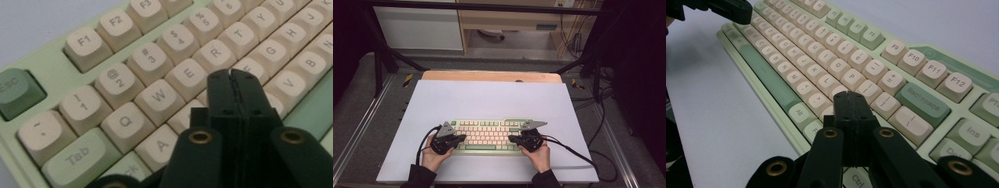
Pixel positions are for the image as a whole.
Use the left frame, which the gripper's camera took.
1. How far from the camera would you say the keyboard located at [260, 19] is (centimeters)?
15.2 centimeters or so.
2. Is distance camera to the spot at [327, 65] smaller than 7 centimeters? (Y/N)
N
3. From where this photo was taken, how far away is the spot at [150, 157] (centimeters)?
The camera is 11.8 centimeters from the spot at [150, 157].
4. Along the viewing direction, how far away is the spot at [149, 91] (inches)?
About 5.2 inches from the camera.
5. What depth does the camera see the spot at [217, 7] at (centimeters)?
Roughly 15.3 centimeters.
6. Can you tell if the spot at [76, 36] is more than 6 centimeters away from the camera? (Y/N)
Y
